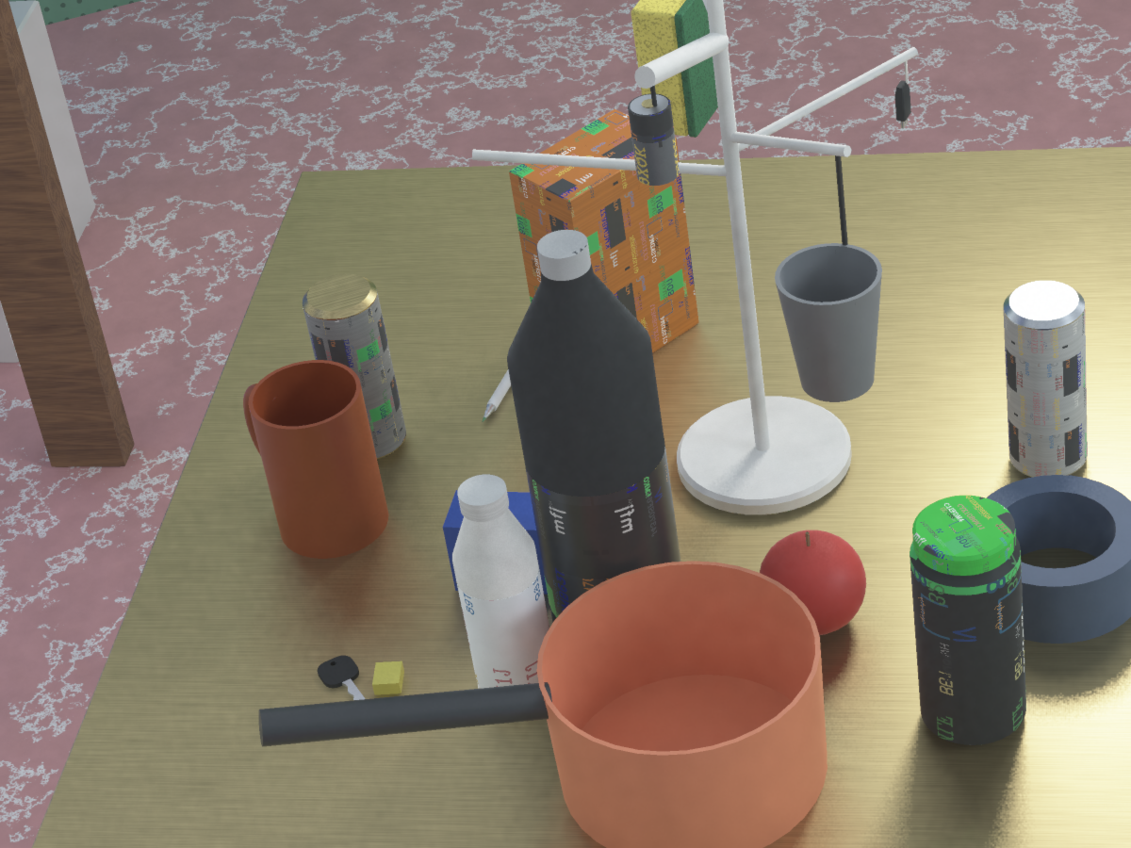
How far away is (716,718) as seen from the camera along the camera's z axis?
173.3 cm

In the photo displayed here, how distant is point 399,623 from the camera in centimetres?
185.0

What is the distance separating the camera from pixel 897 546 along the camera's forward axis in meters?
1.85

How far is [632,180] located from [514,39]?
7.836 ft

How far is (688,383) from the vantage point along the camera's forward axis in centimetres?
202.0

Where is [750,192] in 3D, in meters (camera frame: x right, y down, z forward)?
(0.148, -0.185, 2.210)

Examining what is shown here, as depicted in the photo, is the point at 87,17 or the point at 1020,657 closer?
the point at 1020,657

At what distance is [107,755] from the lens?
178.4 cm

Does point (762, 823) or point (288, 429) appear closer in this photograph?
point (762, 823)

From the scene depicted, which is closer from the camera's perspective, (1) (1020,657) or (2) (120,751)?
(1) (1020,657)

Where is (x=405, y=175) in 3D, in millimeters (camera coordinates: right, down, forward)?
(-133, -206, 2298)

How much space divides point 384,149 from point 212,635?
90.61 inches

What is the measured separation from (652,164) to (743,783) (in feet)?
1.23

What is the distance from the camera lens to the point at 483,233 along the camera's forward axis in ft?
7.26

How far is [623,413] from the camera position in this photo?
1.65 meters

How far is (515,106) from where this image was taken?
4.15 meters

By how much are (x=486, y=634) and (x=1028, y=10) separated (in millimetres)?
2674

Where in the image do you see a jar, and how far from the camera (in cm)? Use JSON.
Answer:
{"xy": [968, 620], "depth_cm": 162.1}
